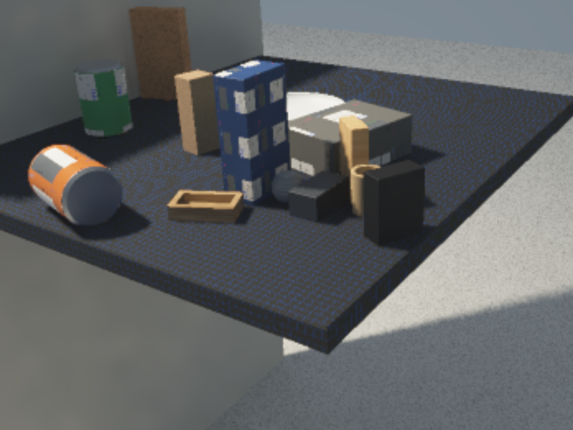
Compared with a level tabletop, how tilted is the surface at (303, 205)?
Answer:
89°
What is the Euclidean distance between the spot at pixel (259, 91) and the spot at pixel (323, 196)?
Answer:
145 millimetres
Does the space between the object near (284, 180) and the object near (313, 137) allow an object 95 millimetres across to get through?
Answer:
no
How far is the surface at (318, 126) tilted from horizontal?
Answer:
0°
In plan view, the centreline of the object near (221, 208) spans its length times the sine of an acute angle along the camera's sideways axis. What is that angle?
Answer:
77°
